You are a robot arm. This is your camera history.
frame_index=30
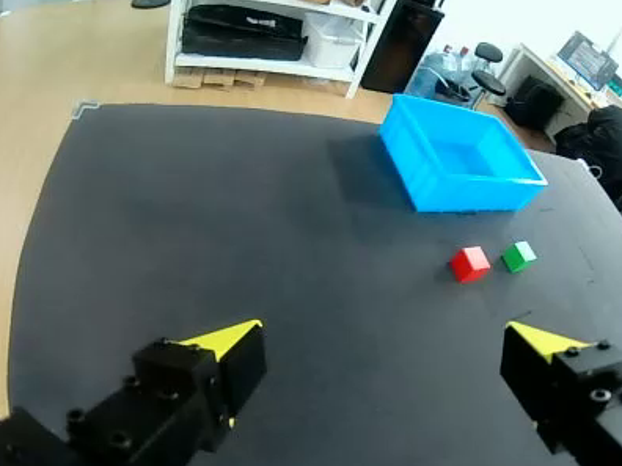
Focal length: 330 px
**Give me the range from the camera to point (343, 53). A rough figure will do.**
173 cm

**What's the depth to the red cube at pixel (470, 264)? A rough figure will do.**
33 cm

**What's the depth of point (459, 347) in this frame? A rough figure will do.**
29 cm

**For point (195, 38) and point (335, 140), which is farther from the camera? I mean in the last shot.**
Point (195, 38)

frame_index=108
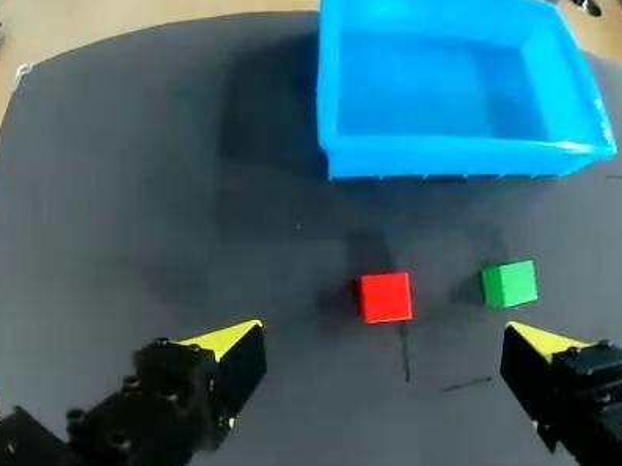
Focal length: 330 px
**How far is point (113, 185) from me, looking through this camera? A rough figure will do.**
25 cm

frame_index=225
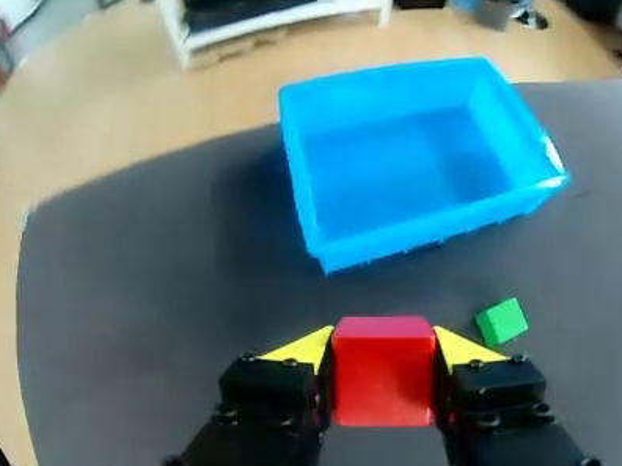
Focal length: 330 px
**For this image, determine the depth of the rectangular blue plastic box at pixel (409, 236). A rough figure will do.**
24 cm

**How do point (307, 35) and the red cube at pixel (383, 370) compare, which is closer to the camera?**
The red cube at pixel (383, 370)

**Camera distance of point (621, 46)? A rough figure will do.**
142 cm

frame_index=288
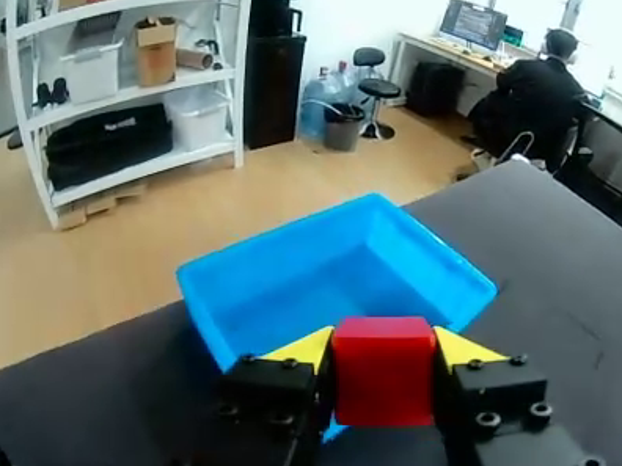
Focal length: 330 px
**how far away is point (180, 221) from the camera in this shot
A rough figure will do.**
146 cm

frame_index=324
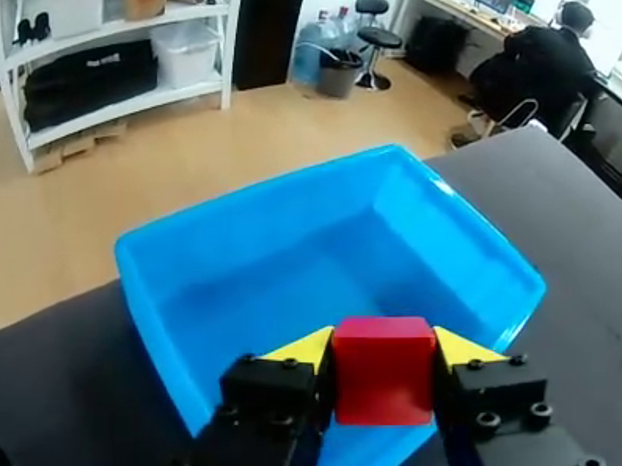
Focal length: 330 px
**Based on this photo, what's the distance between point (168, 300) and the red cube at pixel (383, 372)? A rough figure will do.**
16 cm

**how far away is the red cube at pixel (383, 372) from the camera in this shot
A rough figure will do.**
10 cm

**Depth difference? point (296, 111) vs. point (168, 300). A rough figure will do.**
153 cm

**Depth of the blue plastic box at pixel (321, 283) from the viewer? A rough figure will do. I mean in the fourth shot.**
34 cm

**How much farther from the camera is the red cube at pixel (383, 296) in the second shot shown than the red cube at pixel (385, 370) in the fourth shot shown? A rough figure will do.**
10 cm

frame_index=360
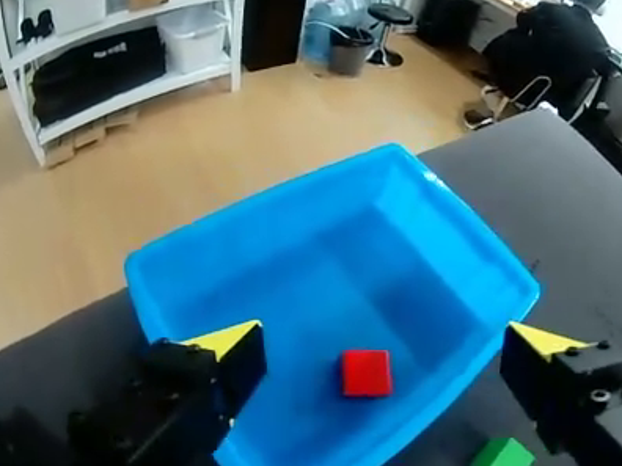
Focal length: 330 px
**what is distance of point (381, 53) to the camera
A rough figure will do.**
198 cm

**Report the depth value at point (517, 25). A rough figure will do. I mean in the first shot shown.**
192 cm

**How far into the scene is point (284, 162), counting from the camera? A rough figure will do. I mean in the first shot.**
39 cm

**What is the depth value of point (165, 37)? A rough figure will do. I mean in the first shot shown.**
186 cm

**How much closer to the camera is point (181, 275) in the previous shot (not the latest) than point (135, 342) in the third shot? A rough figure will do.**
7 cm

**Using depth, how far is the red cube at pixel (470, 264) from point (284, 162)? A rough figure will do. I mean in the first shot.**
24 cm

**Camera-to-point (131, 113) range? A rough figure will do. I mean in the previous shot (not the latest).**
149 cm

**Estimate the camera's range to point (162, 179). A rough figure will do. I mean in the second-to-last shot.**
126 cm

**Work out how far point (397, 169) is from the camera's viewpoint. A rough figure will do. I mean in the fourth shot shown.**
198 cm

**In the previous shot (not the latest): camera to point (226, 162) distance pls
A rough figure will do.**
139 cm

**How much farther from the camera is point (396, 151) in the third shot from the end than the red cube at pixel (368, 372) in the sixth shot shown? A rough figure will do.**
197 cm

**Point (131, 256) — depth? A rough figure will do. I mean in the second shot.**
24 cm

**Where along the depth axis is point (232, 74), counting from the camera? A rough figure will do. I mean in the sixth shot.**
154 cm

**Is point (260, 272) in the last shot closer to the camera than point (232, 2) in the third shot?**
Yes

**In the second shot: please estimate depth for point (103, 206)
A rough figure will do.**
24 cm

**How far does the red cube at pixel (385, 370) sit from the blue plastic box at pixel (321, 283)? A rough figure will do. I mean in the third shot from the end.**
24 cm

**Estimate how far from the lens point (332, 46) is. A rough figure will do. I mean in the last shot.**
169 cm

